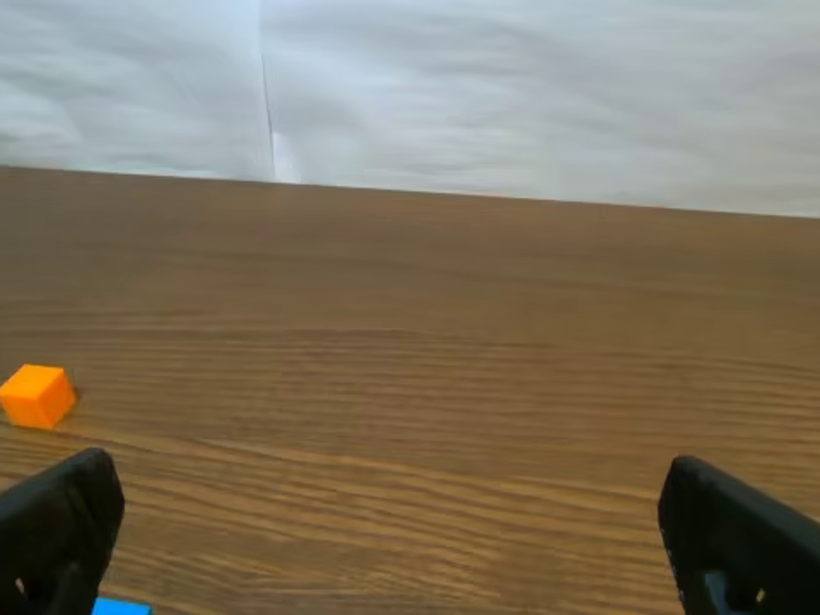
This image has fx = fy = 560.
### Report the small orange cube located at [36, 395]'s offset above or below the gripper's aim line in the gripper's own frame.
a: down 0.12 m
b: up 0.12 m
a

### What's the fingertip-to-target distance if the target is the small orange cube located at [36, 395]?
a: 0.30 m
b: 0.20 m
a

